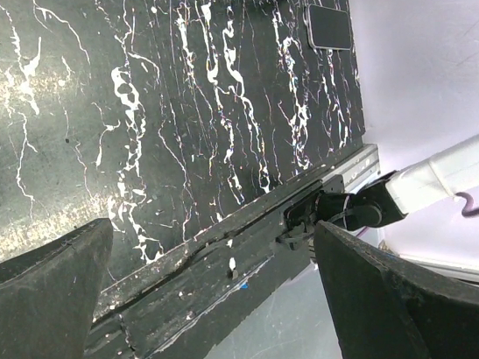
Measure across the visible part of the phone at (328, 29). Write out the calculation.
Real size ≈ 7.4 cm
Endpoints: (328, 8), (328, 48)
Apparent size = 48 - 8 = 40 px
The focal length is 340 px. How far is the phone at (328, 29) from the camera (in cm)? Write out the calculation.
Distance from the camera = focal length · real size / apparent size = 340 · 7.4 / 40 = 62.9 cm
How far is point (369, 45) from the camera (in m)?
0.706
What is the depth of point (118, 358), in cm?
34.6
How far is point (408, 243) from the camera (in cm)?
81.0
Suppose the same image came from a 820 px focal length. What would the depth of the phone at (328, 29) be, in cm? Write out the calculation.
Distance from the camera = focal length · real size / apparent size = 820 · 7.4 / 40 = 151.7 cm
